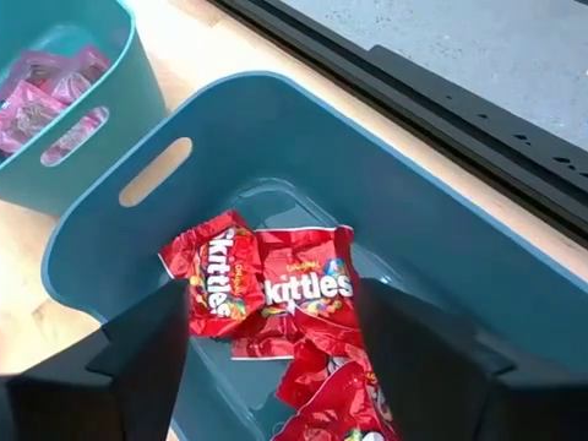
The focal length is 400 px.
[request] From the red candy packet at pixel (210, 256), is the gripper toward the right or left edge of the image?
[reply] right
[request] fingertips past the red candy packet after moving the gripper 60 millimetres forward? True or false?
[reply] false
